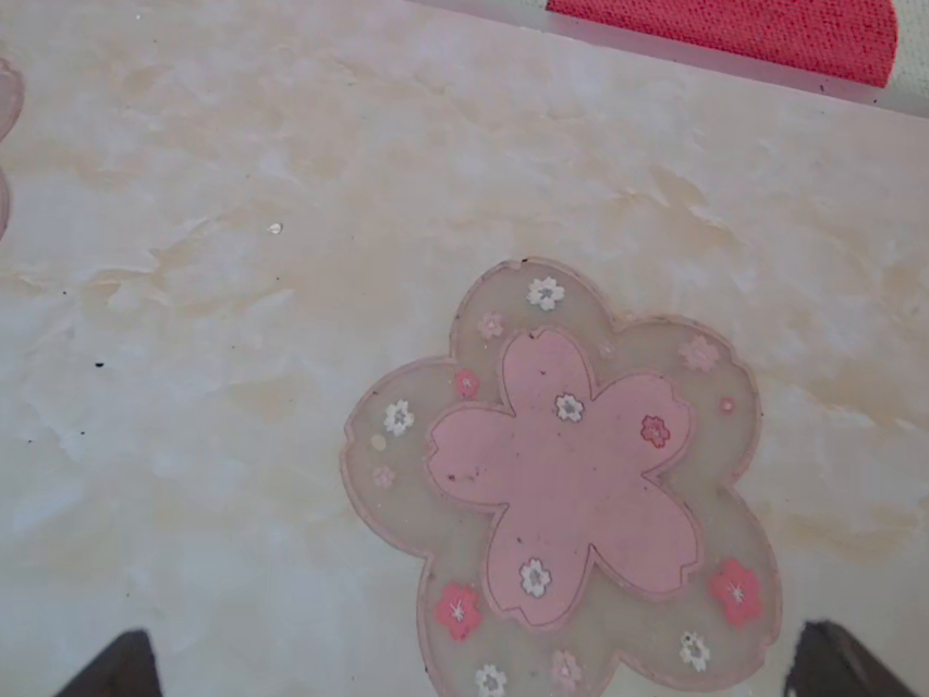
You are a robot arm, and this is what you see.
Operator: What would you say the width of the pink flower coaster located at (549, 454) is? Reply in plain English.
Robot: That'd be about 5.5 in.
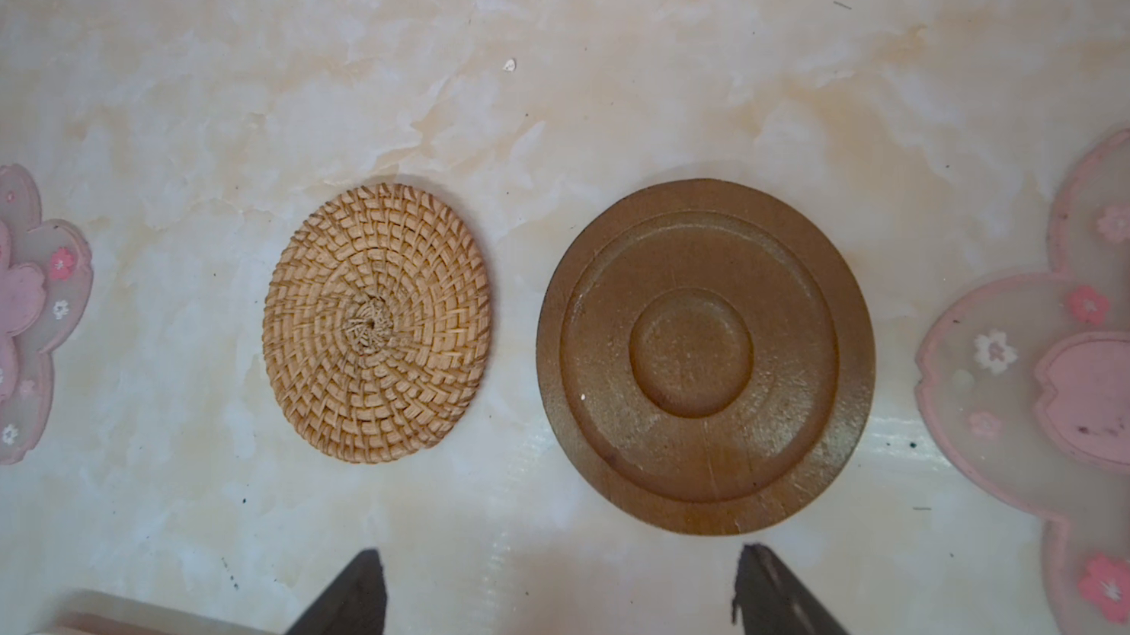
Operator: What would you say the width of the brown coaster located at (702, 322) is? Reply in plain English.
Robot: That'd be about 4.3 in.
